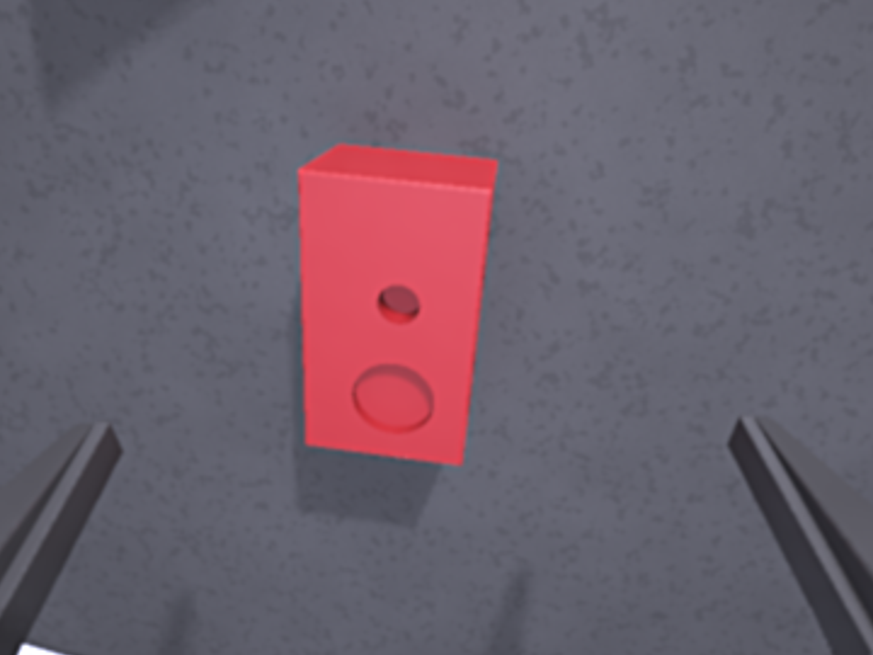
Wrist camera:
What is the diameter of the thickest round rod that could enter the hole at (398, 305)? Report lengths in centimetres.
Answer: ~1 cm
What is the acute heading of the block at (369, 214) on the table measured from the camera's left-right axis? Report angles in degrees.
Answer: ~86 deg
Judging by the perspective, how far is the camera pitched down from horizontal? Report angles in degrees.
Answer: ~62 deg
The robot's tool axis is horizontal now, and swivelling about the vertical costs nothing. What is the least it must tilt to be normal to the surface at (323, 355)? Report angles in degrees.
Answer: ~90 deg
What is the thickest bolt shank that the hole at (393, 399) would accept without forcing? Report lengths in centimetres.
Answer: ~2 cm
